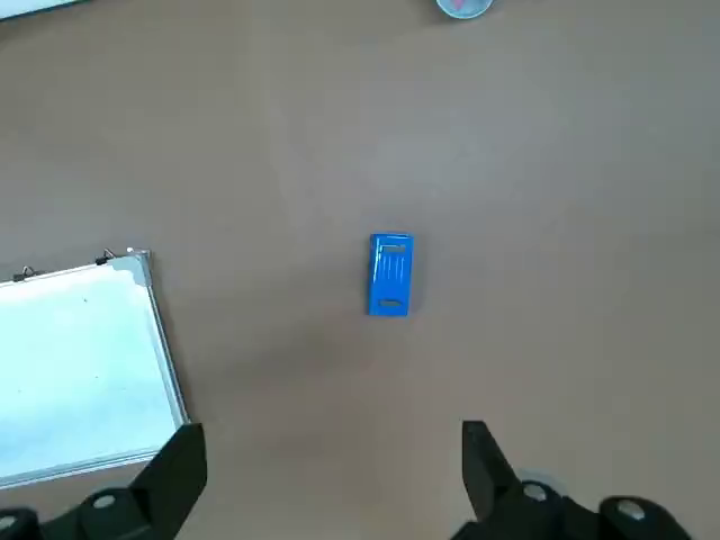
hand lateral shift for the blue eraser at 390,248: Right by 2 inches.
remaining fingertip advance to the blue eraser at 390,248: 17 inches.
